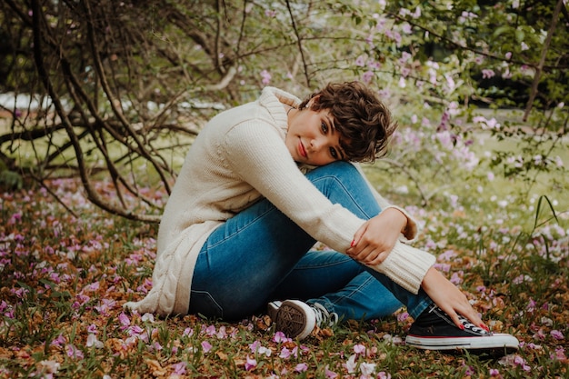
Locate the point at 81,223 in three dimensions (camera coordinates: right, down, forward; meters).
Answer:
(-1.21, 0.20, 3.52)

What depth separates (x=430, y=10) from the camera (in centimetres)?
293

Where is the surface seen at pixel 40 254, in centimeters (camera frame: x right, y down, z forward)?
(-116, 31, 281)

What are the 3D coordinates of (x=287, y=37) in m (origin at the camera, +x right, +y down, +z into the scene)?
(0.02, -0.89, 3.47)

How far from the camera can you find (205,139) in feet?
6.58

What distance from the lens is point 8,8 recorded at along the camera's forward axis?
3.55 metres

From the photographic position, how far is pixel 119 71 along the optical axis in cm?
462

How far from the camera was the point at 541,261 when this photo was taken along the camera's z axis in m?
2.98

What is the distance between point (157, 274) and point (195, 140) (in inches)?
19.2

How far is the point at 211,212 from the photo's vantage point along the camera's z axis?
205 cm

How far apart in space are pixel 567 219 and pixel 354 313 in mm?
3398

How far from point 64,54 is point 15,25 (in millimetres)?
1875

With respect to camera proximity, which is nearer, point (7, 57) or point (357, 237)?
point (357, 237)

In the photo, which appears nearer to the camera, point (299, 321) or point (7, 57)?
point (299, 321)

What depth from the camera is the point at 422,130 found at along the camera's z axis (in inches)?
223

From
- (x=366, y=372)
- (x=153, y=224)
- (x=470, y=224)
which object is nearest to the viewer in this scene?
(x=366, y=372)

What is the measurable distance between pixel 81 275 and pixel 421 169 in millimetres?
4442

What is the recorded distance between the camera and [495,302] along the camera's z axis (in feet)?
8.07

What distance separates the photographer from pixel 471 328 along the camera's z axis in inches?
70.4

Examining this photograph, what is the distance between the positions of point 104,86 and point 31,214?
3.54 feet

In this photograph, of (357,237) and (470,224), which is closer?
(357,237)

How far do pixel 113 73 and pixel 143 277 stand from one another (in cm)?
157

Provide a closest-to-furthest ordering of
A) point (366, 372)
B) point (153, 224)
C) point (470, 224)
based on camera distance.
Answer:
1. point (366, 372)
2. point (153, 224)
3. point (470, 224)
